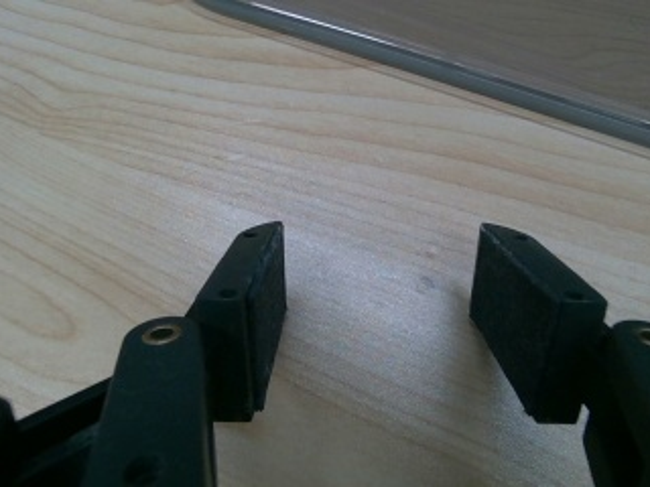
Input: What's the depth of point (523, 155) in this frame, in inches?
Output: 5.1
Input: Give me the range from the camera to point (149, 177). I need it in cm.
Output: 13.0
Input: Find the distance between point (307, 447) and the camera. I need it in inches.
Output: 3.6
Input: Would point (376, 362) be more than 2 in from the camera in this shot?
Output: yes
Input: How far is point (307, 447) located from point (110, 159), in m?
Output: 0.100
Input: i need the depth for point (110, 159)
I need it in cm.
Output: 13.4
